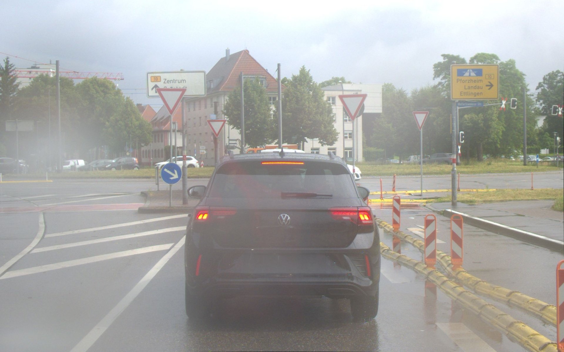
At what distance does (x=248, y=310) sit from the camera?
8.54 metres

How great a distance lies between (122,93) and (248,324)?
2320 centimetres

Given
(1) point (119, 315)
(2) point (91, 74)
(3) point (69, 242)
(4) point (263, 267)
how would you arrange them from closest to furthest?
(4) point (263, 267) → (1) point (119, 315) → (3) point (69, 242) → (2) point (91, 74)

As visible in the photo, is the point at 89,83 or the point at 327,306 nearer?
the point at 327,306

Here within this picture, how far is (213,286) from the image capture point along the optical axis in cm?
853

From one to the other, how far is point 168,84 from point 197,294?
23139 mm

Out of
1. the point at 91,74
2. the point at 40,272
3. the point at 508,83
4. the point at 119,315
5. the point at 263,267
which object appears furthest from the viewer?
the point at 508,83

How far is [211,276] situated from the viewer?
8502mm

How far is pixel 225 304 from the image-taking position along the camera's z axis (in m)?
8.52

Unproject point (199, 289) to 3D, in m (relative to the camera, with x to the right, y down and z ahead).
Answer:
(-0.69, 0.99, 8.57)

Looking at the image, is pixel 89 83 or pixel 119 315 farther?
pixel 89 83

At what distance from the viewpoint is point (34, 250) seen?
55.4ft

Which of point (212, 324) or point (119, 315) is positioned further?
point (119, 315)

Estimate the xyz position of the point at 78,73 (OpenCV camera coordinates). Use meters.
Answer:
(-6.17, -3.00, 30.75)

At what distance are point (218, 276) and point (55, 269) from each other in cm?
579

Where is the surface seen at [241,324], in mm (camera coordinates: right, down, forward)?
(-330, 1291, 8589)

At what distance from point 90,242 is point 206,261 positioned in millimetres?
10084

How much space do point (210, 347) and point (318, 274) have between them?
43.5 inches

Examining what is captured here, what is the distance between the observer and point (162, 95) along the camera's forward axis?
3122cm

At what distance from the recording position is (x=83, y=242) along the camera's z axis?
717 inches

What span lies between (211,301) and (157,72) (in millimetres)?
23267

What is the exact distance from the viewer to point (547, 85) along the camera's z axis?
102 feet

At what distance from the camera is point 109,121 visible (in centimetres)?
2703
